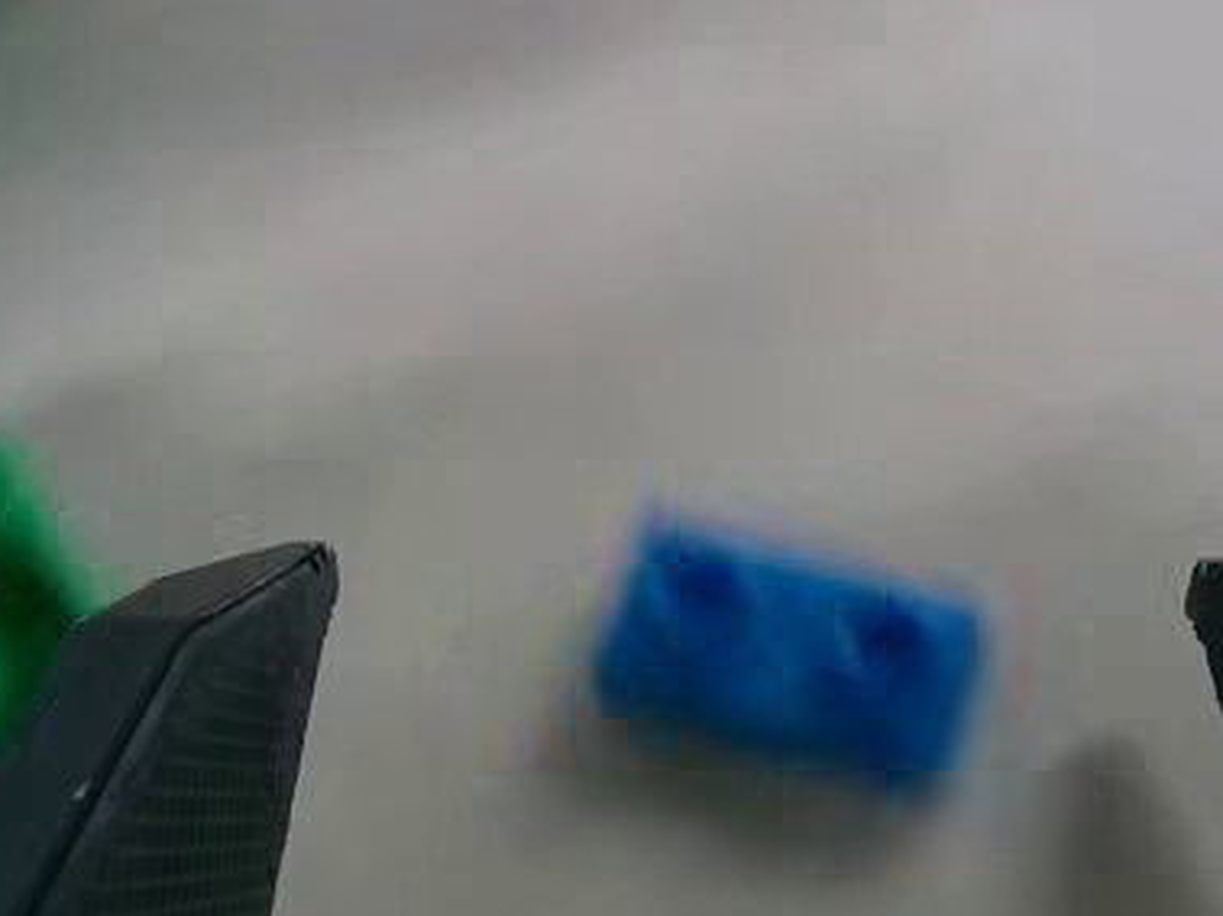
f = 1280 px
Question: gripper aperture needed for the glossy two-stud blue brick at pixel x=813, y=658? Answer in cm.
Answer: 1.8 cm

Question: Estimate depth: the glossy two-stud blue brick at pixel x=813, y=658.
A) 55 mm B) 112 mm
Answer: B)

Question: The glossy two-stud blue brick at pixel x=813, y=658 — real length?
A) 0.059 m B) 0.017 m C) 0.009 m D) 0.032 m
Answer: D)

